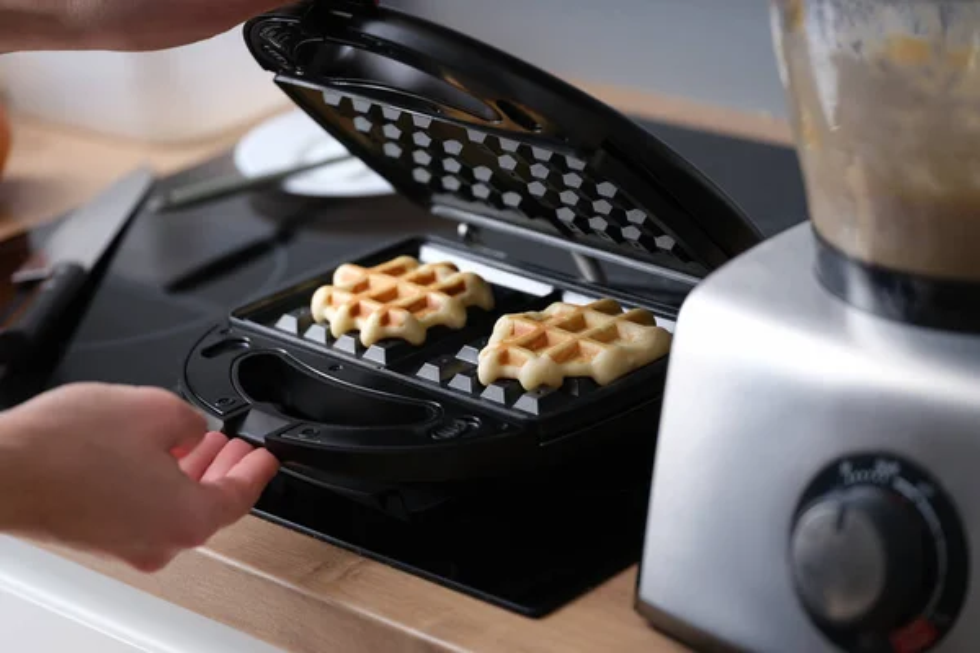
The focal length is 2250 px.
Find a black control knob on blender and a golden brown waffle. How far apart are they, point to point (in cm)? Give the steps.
Black control knob on blender: pixel (859, 559), depth ~ 88.7 cm
Golden brown waffle: pixel (572, 345), depth ~ 109.7 cm
Gap in the image plane ~ 13.4 cm
Depth gap = 109.7 - 88.7 = 21.0 cm
Distance = sqrt(gap in the image plane**2 + depth gap**2) = sqrt(13.4**2 + 21.0**2) = 24.9 cm
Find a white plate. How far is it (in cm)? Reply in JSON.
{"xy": [301, 149], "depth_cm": 157.2}
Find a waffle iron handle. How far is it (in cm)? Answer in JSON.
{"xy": [343, 435], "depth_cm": 104.8}
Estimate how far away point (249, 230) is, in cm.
145.5
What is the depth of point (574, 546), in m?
1.040
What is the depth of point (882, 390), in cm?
88.6
